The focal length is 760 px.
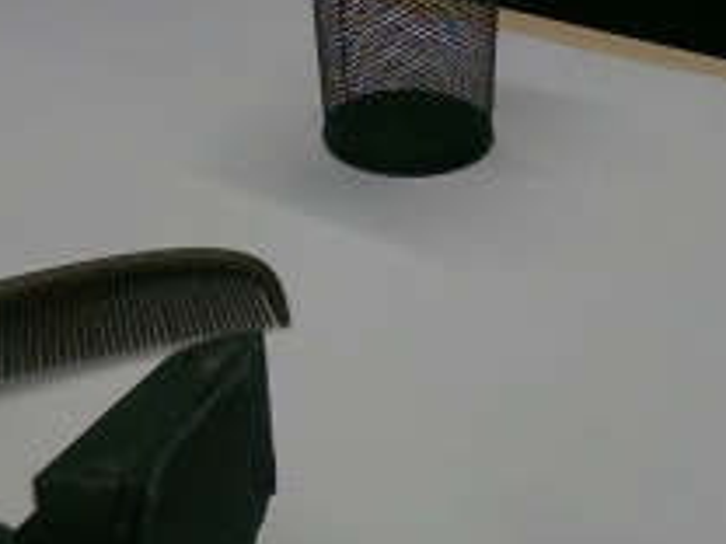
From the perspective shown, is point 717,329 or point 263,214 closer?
point 717,329

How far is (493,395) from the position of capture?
236 mm

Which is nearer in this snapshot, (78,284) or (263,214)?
(78,284)

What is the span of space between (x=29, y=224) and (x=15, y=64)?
0.173 meters

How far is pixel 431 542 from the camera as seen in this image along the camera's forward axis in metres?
0.195

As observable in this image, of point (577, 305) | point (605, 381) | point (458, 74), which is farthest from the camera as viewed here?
point (458, 74)

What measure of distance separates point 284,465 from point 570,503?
8.2cm

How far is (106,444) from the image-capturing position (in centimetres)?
7.2

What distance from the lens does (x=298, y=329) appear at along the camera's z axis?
268 millimetres

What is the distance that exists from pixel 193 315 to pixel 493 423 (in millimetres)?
109

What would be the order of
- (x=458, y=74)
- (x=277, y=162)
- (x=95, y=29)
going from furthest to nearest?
(x=95, y=29)
(x=277, y=162)
(x=458, y=74)

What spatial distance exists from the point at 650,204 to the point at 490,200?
0.235 ft

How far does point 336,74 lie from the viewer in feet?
1.114

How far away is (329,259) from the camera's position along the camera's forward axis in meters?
0.301

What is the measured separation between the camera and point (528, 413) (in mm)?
230

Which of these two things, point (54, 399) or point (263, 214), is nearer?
point (54, 399)

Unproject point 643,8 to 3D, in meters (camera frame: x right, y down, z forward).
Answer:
(0.684, -0.643, 1.807)

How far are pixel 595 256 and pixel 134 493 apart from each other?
256 millimetres

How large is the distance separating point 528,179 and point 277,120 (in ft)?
0.438

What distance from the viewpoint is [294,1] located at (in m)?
0.544

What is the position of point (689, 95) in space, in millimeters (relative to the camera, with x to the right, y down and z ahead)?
(185, -101, 414)

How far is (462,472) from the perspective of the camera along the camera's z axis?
0.701 feet

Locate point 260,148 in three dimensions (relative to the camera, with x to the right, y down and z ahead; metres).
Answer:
(-0.047, -0.058, 0.377)
